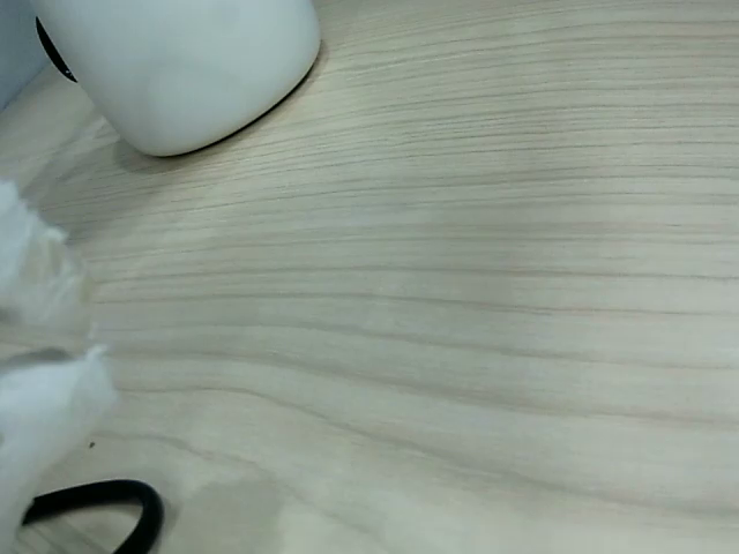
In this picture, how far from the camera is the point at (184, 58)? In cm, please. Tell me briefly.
The point at (184, 58) is at a depth of 10.6 cm.
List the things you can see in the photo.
A pale wood-grain surface, a smooth white rounded object, some crumpled white material and a black cable-like loop.
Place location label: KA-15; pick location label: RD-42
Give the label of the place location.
KA-15
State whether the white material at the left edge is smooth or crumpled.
Crumpled
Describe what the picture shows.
A close view of a light wood-grain surface with a white rounded object at the top left, blurry white crumpled material at the left edge and a curved black cord-like item at the bottom left.
